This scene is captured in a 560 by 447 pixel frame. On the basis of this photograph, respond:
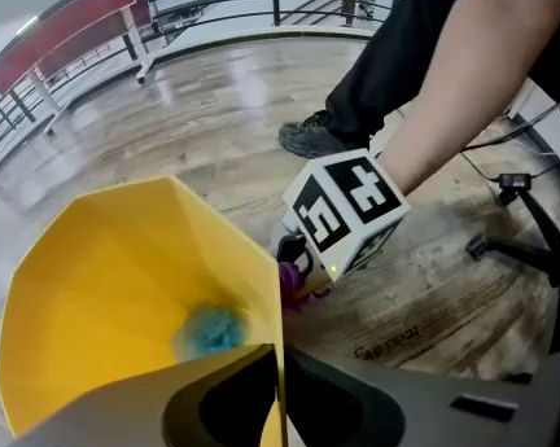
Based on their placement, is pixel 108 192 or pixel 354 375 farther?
pixel 108 192

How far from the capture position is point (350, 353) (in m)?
0.290

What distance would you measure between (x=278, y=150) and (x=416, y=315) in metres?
0.542

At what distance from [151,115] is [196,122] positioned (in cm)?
30.8

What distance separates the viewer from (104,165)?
597mm

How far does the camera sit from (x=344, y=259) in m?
0.143

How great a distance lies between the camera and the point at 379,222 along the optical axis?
12.8cm

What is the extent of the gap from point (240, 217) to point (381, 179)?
1.126 feet

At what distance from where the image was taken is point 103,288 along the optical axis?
5.65 inches

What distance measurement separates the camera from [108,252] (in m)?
0.145

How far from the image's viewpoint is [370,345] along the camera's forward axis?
295mm

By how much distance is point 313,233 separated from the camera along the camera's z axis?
0.168m

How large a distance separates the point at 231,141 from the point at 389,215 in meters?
0.581

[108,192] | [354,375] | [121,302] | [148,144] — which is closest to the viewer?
[354,375]

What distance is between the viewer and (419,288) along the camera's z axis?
1.133 feet

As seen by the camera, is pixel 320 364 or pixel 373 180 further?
pixel 373 180

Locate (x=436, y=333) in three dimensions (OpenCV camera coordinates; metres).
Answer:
(0.319, 0.210, 0.294)

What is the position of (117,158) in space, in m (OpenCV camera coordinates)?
(-0.610, -0.267, 0.607)

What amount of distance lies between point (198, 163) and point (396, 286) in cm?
59.7

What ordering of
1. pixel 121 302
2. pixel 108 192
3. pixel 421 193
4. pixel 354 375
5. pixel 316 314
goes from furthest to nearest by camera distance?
1. pixel 421 193
2. pixel 316 314
3. pixel 121 302
4. pixel 108 192
5. pixel 354 375

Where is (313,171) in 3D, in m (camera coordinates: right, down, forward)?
(0.024, -0.038, 0.140)

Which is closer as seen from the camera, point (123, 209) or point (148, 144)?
point (123, 209)

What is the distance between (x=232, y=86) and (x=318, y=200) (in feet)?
3.303
